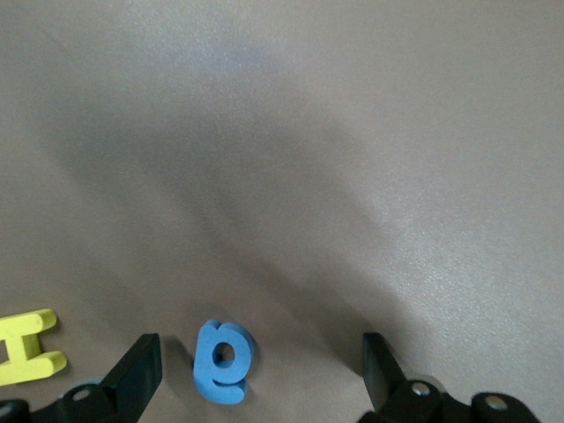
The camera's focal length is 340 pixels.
Operator: If the yellow foam letter located at <26, 365> stays put and the blue foam letter located at <218, 376> is nudged so they touch, which way is the blue foam letter located at <218, 376> nudged, left or right, as the camera sees it?
Options: left | right
Robot: left
Operator: To bring the yellow foam letter located at <26, 365> horizontally closer to the blue foam letter located at <218, 376>, is moving it leftward in the image the wrong way?
Options: no | yes
Robot: yes
